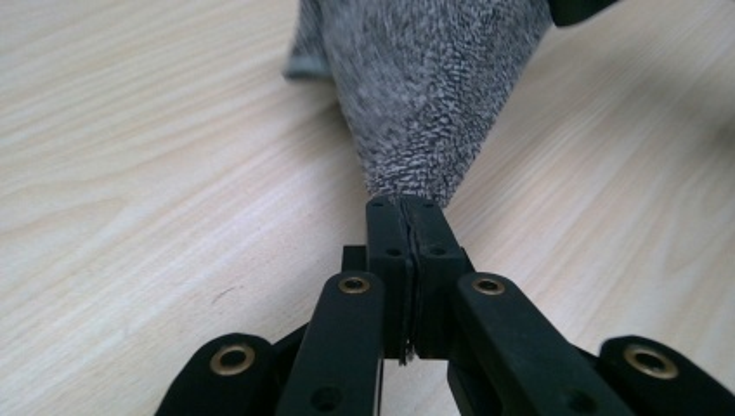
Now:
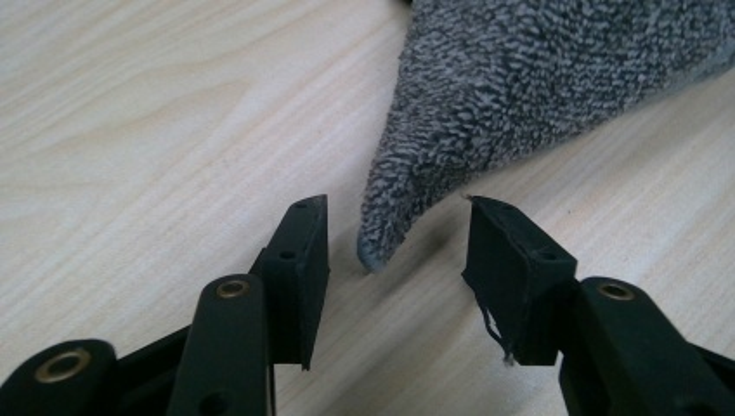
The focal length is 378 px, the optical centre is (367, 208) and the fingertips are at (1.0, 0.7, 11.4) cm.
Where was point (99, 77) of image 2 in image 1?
out of view
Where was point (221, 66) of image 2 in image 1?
[104, 184]
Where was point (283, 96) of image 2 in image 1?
[158, 212]
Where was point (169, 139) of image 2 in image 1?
[37, 250]
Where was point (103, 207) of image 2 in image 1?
out of view
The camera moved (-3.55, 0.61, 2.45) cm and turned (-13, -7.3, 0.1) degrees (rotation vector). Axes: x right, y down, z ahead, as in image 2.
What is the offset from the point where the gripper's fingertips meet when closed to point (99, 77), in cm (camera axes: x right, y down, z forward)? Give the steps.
In image 1: out of view, so can't triangulate
Depth ≈ 13.6 cm
Right of the camera ≈ -9.8 cm
Down from the camera ≈ -4.8 cm
Offset = (right, down, depth) − fingertips = (-9.8, -4.8, 13.6) − (1.0, 0.7, 11.4) = (-10.8, -5.5, 2.2) cm
Between the fingers? no
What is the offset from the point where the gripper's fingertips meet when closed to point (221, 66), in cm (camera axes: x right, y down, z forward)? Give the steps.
In image 1: (104, 184)
Lens distortion: small
With the camera's turn undone = (104, 184) rotated by (13, 7.3, -0.1) degrees = (161, 101)
Parallax in x = 161 − 221 = -60 px
Pixels from centre = 161 − 367 = -206 px
Depth = (focal length × move right − pixels from centre × move ahead) / parallax = (378 × (-3.55) − (-206) × 2.45) / (-60) = (-1341.9 − (-504.7)) / (-60) = -837.2 / (-60) = 14.0 cm
Right of the camera = (x − centre x) × depth / focal length = (221 − 367) × 14.0 / 378 = -5.4 cm
Down from the camera = (y − centre y) × depth / focal length = (66 − 208) × 14.0 / 378 = -5.3 cm
Offset = (right, down, depth) − fingertips = (-5.4, -5.3, 14.0) − (1.0, 0.7, 11.4) = (-6.4, -6.0, 2.6) cm
Between the fingers? no
